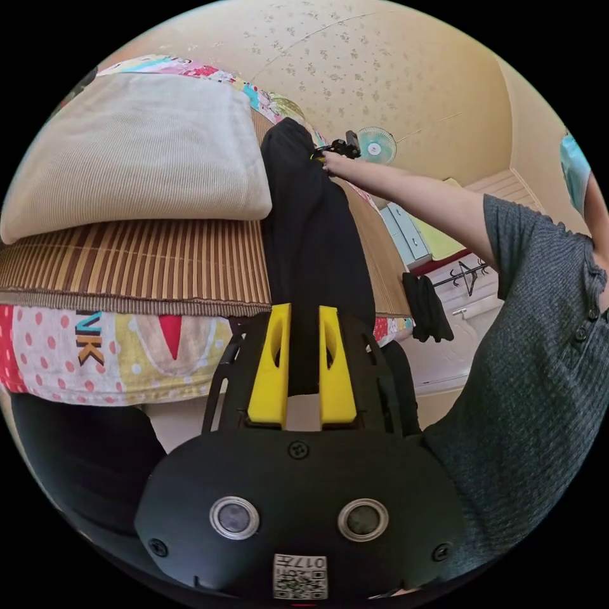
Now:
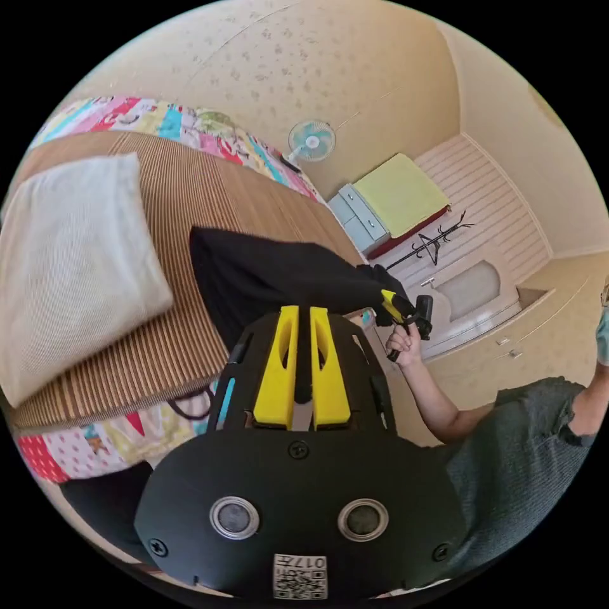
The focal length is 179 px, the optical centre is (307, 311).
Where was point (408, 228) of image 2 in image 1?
[449, 253]
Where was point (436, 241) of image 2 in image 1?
[474, 271]
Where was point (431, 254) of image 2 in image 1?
[467, 284]
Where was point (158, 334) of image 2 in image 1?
[239, 241]
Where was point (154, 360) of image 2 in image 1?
[228, 261]
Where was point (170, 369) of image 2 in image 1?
[244, 278]
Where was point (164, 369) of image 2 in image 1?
[237, 275]
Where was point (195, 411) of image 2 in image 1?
hidden
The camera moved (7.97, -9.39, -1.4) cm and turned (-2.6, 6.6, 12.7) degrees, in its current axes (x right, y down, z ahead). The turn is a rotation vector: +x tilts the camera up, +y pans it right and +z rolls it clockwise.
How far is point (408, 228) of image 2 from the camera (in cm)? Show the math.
Same point in image 1: (449, 253)
Lens distortion: too large to triangulate
Depth by eye ≈ 161.8 cm
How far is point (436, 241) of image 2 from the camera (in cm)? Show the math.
Same point in image 1: (474, 271)
Lens distortion: too large to triangulate
Depth by eye ≈ 163.7 cm
